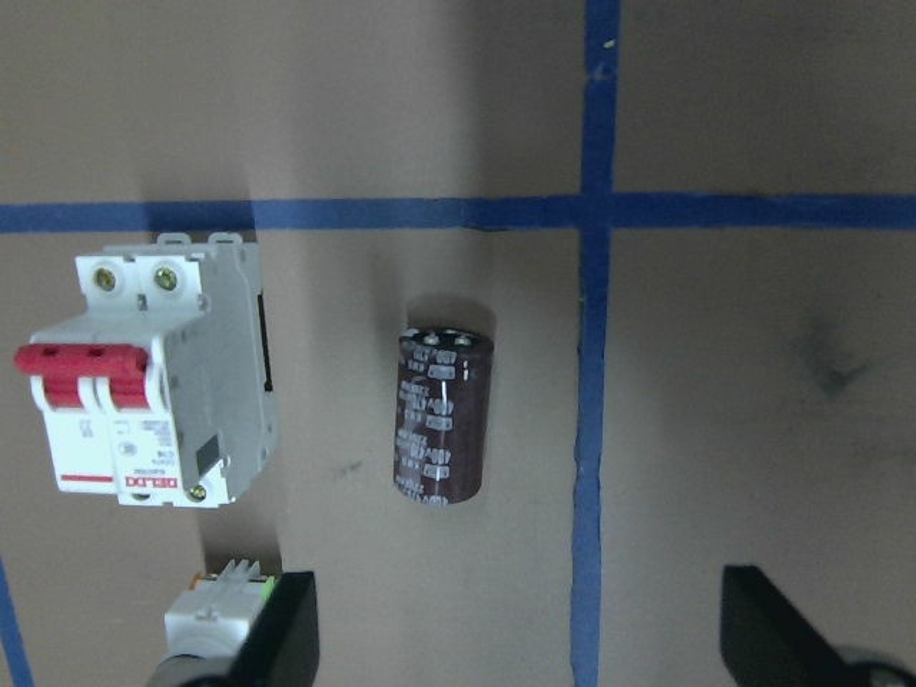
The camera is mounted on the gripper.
Moving the white breaker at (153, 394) which way, right or left, would make it more off-centre in the picture? left
To list the white breaker ahead of the capacitor when naming things across the image from one edge to the other, which edge, left or right, do you begin at? left
